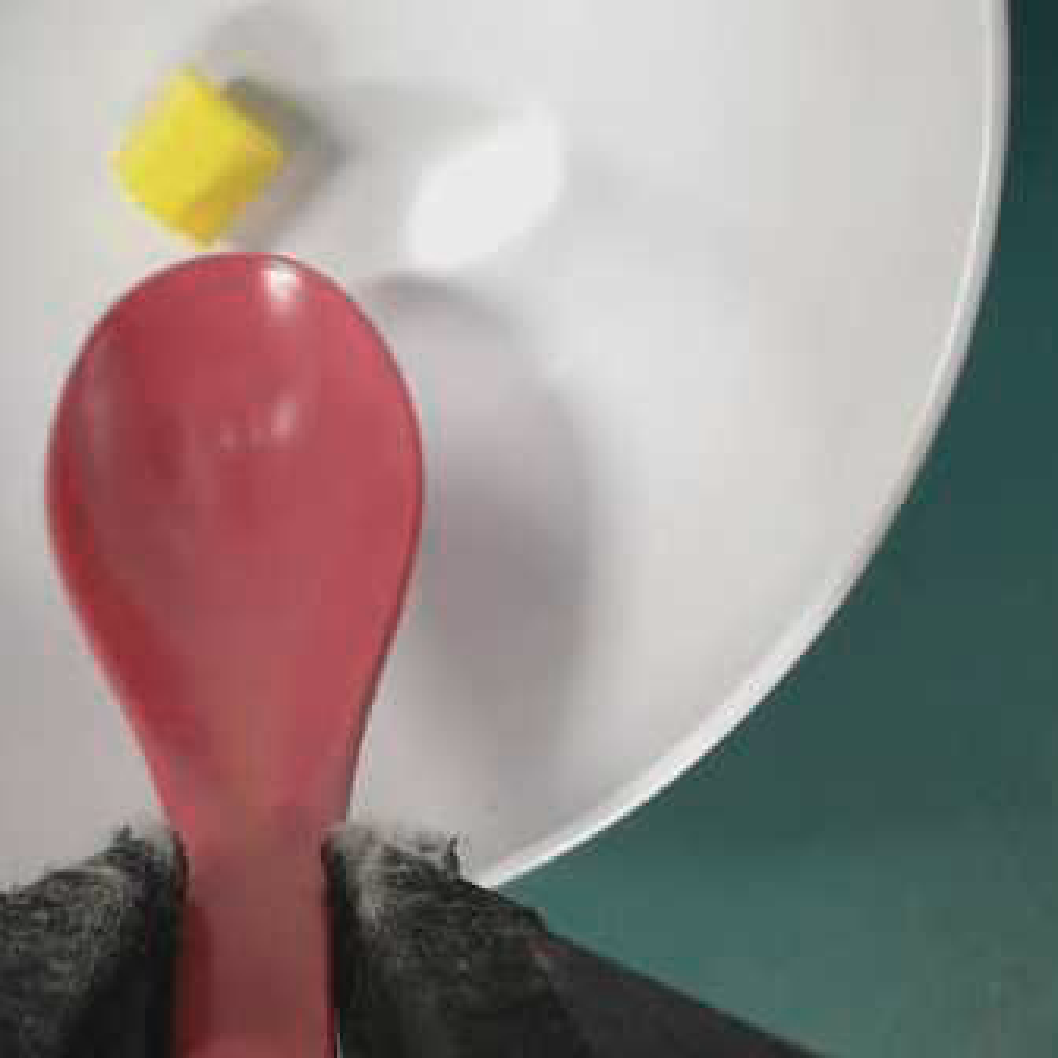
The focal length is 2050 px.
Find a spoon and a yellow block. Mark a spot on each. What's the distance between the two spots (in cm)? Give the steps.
Spoon: pixel (237, 448), depth ≈ 17.8 cm
Yellow block: pixel (193, 159), depth ≈ 20.9 cm
Gap across the image ≈ 3.5 cm
Depth gap = 20.9 − 17.8 = 3.1 cm
Total distance = √(gap across the image² + depth gap²) = √(3.5² + 3.1²) = 4.7 cm
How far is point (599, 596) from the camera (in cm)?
20.0
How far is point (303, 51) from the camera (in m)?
0.22
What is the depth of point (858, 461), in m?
0.18
